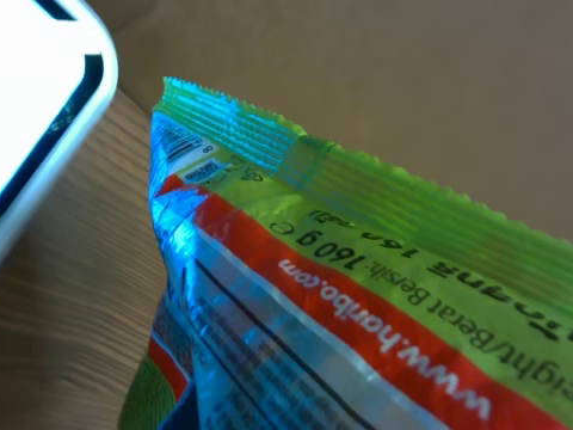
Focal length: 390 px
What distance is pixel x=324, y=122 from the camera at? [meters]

0.259

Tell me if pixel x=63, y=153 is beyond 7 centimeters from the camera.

yes

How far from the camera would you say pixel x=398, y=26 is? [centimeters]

19.1

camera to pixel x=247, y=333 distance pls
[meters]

0.067

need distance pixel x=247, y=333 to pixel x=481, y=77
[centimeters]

20.0

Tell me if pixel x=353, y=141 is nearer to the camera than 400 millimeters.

yes

